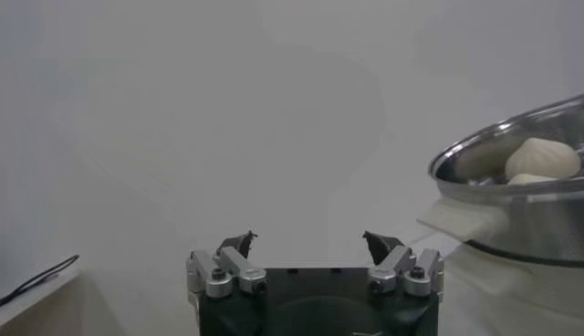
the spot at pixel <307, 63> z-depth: 60.1 cm
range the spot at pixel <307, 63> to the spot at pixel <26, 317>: 78.0 cm
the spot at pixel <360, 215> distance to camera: 66.2 cm
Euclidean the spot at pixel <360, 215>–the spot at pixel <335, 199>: 6.9 cm
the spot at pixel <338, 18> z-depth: 59.3 cm
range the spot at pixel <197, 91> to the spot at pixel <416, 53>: 45.2 cm
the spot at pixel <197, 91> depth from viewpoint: 58.7 cm
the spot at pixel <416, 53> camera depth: 61.6 cm
